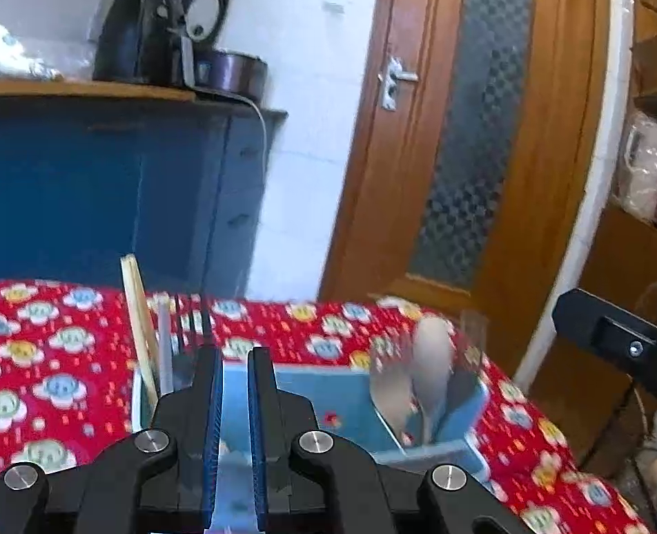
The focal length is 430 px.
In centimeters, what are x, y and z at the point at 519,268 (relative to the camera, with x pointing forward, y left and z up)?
(144.9, -70.2, -1.1)

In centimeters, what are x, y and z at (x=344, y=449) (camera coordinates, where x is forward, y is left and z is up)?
(8.0, -0.4, -3.6)

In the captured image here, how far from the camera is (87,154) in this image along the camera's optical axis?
0.64 metres

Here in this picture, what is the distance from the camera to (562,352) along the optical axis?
1.31 meters

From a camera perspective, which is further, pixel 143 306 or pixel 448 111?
pixel 448 111

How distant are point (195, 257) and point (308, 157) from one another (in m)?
0.58

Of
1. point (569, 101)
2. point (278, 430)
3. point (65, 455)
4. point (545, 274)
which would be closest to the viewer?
point (278, 430)

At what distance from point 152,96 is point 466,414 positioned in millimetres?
759

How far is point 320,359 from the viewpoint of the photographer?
1.349 feet

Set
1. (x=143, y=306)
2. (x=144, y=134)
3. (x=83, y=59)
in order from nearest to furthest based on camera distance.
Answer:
(x=143, y=306)
(x=144, y=134)
(x=83, y=59)

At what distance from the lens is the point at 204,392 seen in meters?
0.10

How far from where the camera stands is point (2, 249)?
1.675 ft

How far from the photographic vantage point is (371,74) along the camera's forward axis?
1.36 meters

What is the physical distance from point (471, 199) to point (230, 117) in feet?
2.79

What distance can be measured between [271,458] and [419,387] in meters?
0.17

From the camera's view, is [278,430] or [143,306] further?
[143,306]

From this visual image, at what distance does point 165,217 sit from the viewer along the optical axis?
965 mm

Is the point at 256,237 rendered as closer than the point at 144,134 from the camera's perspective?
No

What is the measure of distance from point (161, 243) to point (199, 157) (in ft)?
0.80

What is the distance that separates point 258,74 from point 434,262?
0.89 m

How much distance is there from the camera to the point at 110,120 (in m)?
0.67

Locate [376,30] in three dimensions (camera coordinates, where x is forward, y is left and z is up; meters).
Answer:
(1.305, -0.199, 0.798)

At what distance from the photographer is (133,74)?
3.067 ft
